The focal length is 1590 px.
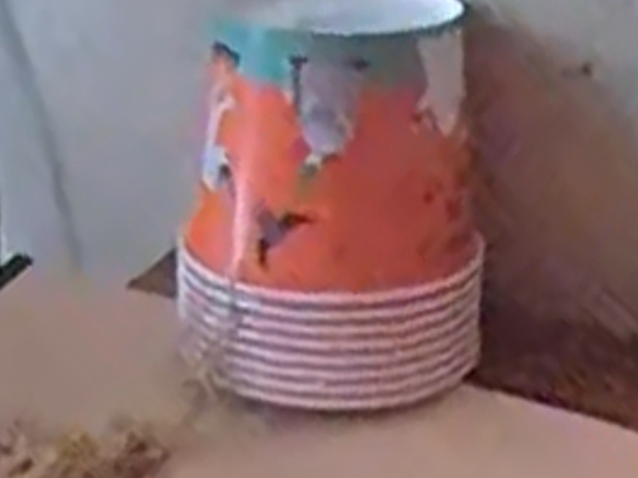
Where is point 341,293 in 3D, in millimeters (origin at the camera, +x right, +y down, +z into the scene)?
(12, 27, 802)

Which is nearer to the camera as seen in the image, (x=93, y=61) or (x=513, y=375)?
(x=513, y=375)

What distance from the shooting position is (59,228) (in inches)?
43.82

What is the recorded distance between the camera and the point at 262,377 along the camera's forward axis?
0.801 meters

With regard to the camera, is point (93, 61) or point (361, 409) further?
point (93, 61)

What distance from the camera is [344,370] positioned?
0.809 m

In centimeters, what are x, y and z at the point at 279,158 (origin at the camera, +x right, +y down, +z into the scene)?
(-2.0, -4.0, 79.0)

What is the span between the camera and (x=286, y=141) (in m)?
0.786

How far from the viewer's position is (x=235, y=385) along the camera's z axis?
2.622 feet

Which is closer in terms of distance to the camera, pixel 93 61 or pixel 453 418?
pixel 453 418

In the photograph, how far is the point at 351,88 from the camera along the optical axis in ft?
2.465

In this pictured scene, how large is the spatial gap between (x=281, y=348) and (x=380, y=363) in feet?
0.171

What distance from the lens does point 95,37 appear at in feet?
3.550

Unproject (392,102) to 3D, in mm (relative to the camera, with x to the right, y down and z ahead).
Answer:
(36, -66, 771)

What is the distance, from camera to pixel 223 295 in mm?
794

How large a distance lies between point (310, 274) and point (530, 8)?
19.2 centimetres

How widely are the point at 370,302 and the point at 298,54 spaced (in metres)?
0.135

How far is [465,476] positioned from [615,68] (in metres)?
0.228

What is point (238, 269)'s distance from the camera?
0.818 metres

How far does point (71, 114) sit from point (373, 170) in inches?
14.65

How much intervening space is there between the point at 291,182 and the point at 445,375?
0.129 m
